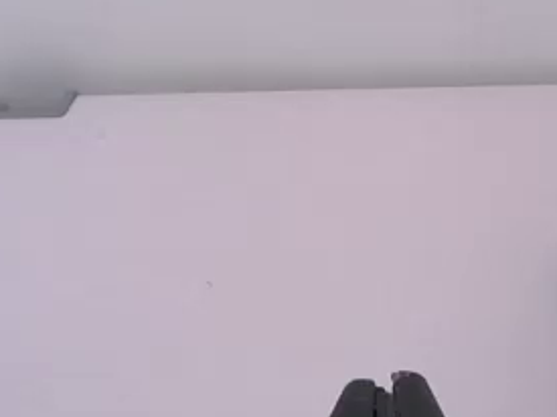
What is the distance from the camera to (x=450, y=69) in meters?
0.582

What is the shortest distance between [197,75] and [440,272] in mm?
279

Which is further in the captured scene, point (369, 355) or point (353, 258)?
point (353, 258)

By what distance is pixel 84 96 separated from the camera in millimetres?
595

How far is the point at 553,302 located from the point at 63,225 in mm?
272

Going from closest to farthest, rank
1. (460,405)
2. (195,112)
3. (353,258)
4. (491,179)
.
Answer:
(460,405), (353,258), (491,179), (195,112)

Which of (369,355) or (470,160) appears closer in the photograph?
(369,355)

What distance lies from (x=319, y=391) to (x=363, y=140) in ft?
0.677

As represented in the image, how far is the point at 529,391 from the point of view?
0.343 m

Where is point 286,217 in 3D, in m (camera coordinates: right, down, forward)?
(0.006, 0.005, 0.459)

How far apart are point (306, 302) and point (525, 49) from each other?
28.7 centimetres

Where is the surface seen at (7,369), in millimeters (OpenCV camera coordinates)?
(-121, 72, 384)

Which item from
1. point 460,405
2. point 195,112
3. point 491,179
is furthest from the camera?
point 195,112

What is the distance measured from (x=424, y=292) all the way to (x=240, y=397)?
10.5 cm

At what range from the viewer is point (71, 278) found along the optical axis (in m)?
0.433

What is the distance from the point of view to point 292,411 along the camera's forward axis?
1.145 feet

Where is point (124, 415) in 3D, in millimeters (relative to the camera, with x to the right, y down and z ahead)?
(-64, 87, 356)

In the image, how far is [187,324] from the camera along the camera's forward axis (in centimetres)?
39.7

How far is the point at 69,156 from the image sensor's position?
53.0cm

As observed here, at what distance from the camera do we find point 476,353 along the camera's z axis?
0.364m

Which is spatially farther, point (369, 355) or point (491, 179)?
point (491, 179)

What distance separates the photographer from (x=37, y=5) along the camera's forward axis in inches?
23.15

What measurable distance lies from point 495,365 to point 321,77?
0.987ft
